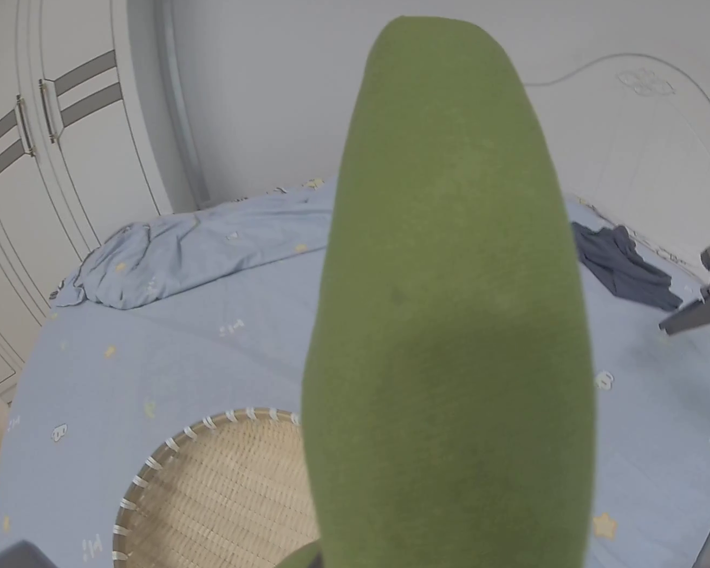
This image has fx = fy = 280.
Prompt: How far back from the lens is pixel [316, 208]? No need to be exact. Tell me briefly.
Response: Roughly 78 cm from the viewpoint.

Prompt: Report the depth value at pixel [208, 184]. No need to be exact. Tell me briefly.
Response: The camera is 147 cm from pixel [208, 184].

Prompt: Order pixel [341, 104] and pixel [208, 237] by distance to the camera: which is closest? Tell me briefly.
Response: Pixel [208, 237] is the nearer one.

Prompt: is pixel [321, 96] further away than 86 cm from cam
Response: Yes

Prompt: Quick check: how far is pixel [208, 237] from pixel [283, 381]? No need to be exact. Tell me briefly.
Response: Just about 51 cm.

Prompt: Camera distance of pixel [283, 381]? No need to be exact. Tell me briefly.
Response: The depth is 40 cm.

Prompt: Let me know the depth of pixel [186, 504]. No need to be exact. Tell me briefly.
Response: Maybe 24 cm.

